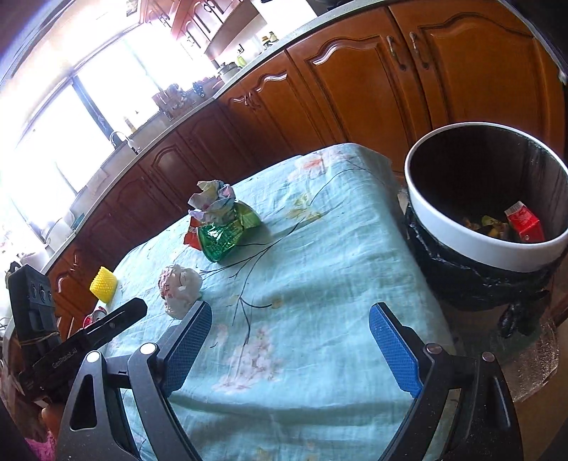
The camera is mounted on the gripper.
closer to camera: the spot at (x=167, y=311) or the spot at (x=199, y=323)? The spot at (x=199, y=323) sits closer.
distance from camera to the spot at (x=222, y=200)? Close to 0.258 m.
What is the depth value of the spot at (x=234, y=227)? It's 0.269 m away.
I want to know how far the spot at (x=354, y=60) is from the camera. About 0.498 m.
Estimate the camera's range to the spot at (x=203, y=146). Around 1.429 m.
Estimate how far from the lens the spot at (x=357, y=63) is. Roughly 0.501 m from the viewpoint.
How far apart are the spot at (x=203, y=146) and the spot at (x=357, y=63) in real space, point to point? It comes to 1.273 m.
